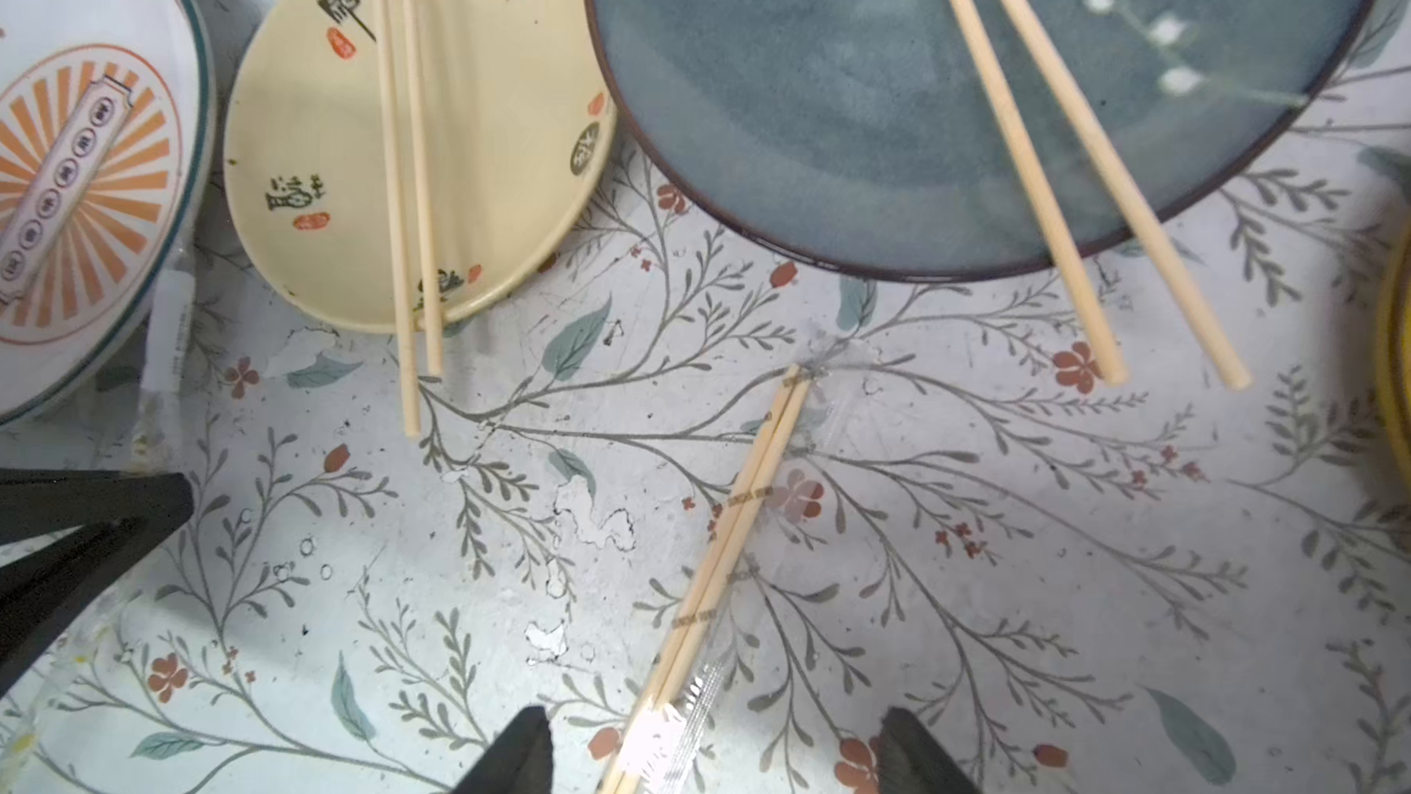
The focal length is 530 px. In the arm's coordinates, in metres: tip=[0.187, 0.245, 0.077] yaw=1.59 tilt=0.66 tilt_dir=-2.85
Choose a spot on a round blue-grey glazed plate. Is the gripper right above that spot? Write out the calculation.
Round blue-grey glazed plate: at (825, 119)
Going straight down, the gripper lands at: (763, 661)
Gap right in the picture ≈ 0.022 m
Gap up in the picture ≈ 0.155 m
Picture right, in the arm's axes = (cos(yaw), sin(yaw)) = (cos(1.59), sin(1.59)) = (-0.019, 1.000)
Picture up, in the arm's axes = (-sin(yaw), cos(yaw)) = (-1.000, -0.019)
Move = gap right * picture right + gap up * picture up = 0.022 * (-0.019, 1.000) + 0.155 * (-1.000, -0.019) = (-0.155, 0.019) m
Target = tip + move = (0.187, 0.245) + (-0.155, 0.019) = (0.032, 0.264) m
Distance to move = sqrt((-0.155)^2 + 0.019^2) = 0.156 m
Lined up (within 0.02 m)? 0.156 >= 0.02, so no
